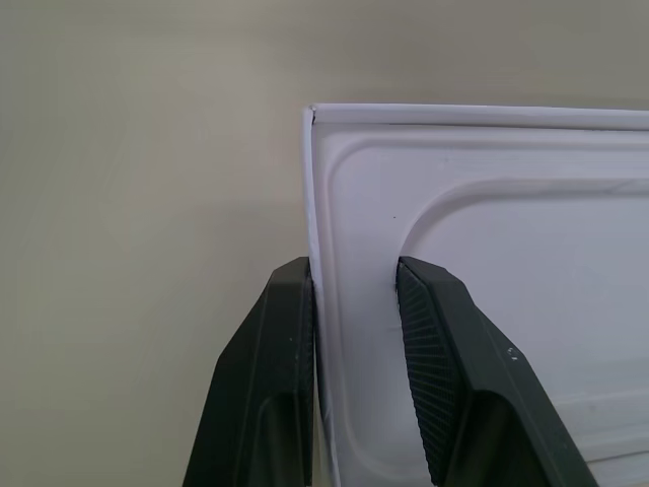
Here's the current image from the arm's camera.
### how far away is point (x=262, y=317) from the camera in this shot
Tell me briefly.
The camera depth at point (x=262, y=317) is 2.8 inches.

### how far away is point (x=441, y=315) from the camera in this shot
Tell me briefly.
The camera depth at point (x=441, y=315) is 2.7 inches.

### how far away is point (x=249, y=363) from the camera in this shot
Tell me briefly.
The camera depth at point (x=249, y=363) is 2.5 inches.

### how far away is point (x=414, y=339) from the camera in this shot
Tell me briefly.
The camera depth at point (x=414, y=339) is 3.1 inches.

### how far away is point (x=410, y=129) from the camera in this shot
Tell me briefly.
The camera depth at point (x=410, y=129) is 4.4 inches.

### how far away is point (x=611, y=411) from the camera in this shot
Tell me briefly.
The camera depth at point (x=611, y=411) is 4.0 inches.

